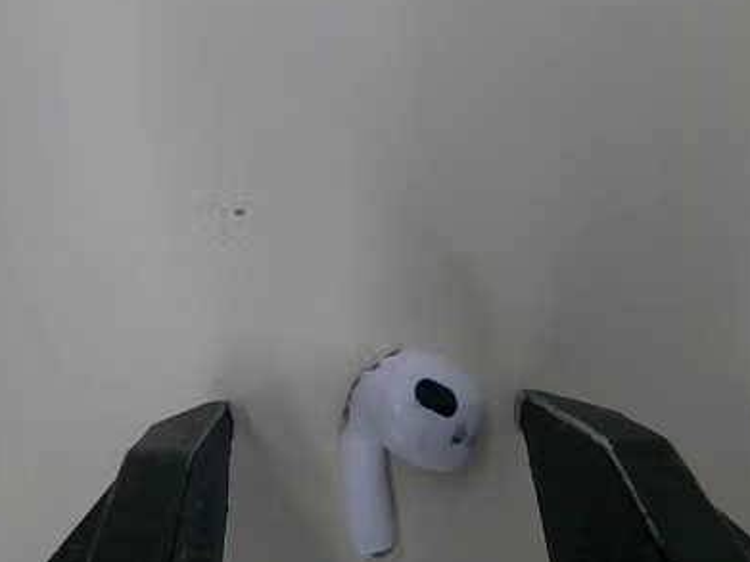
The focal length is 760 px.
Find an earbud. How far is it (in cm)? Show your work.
Location: (415, 409)
Endpoints: (345, 496), (454, 369)
Apparent span = sqrt((454 - 345)^2 + (496 - 369)^2) = 167 px
True span ≈ 2.4 cm
Depth = focal length * true span / apparent span = 760 * 2.4 / 167 = 10.9 cm
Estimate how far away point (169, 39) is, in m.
0.10
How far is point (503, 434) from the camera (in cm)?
10.6
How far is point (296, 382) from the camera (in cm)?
10.5
